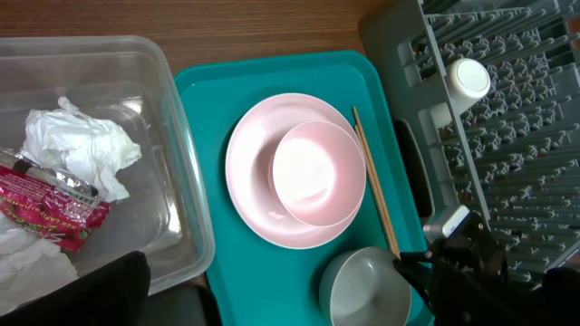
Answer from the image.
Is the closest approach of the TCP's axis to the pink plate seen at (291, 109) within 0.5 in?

no

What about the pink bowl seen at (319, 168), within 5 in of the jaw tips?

no

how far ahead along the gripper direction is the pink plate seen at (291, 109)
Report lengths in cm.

The pink plate seen at (291, 109): 28.7 cm.

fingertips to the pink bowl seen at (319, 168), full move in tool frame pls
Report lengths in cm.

You'd move 3.7 cm right, 10.0 cm down and 26.6 cm forward.

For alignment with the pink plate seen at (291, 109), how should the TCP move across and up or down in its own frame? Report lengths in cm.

Go 0.1 cm right and 2.8 cm down.

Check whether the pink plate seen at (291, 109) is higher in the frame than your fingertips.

Yes.

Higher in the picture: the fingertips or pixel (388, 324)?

In the picture, the fingertips appear higher than pixel (388, 324).

